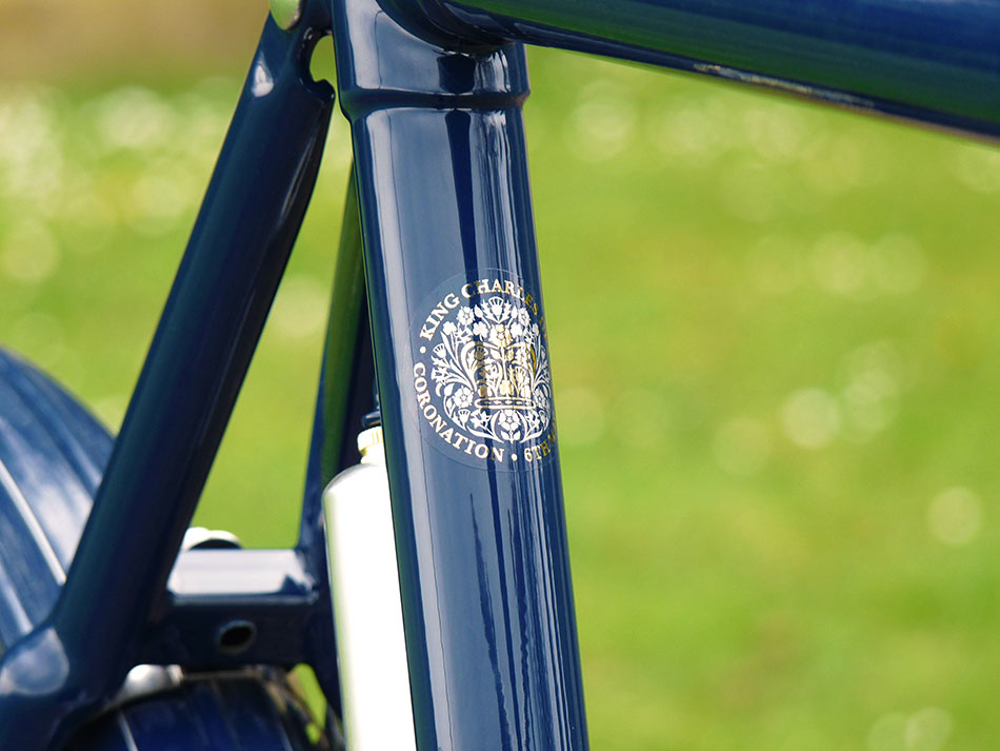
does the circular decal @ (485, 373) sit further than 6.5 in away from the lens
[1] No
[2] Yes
2

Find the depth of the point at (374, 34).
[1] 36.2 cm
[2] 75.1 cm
1

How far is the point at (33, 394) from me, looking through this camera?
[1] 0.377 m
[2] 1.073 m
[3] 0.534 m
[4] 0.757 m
3

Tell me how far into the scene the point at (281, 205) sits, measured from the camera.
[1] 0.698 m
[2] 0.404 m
2

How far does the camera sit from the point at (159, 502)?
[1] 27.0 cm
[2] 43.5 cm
2

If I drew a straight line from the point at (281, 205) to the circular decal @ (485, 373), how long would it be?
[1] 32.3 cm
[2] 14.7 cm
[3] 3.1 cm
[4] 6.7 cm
4

